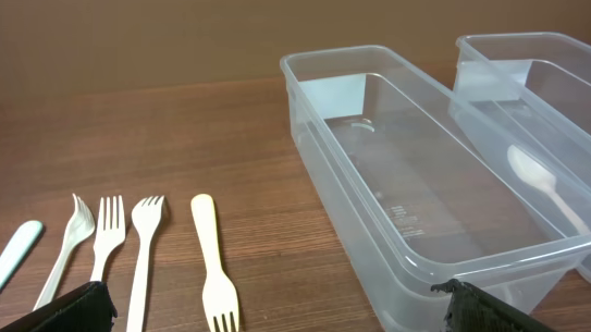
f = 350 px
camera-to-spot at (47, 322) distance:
68 mm.
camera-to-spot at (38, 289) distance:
274 mm.
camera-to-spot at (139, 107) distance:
527 mm.
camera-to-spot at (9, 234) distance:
323 mm.
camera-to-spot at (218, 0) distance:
519 mm.
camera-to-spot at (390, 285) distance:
215 mm.
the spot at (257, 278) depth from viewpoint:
283 mm.
